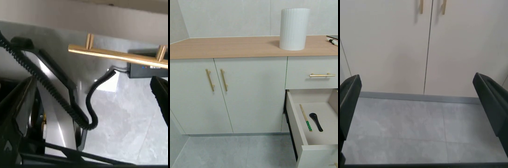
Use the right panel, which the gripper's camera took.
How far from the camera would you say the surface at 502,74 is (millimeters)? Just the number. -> 808
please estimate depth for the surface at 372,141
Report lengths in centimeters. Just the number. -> 76.5
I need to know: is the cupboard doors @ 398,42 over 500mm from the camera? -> yes
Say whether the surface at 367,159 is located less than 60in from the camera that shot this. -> yes
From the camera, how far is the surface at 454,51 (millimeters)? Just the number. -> 708
